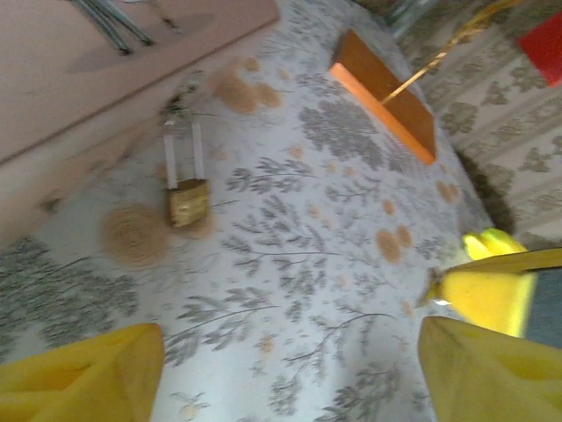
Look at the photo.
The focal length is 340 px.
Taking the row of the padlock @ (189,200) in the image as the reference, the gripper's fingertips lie below it.
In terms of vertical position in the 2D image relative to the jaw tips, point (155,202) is further up.
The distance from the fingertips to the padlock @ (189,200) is 14.3 centimeters.
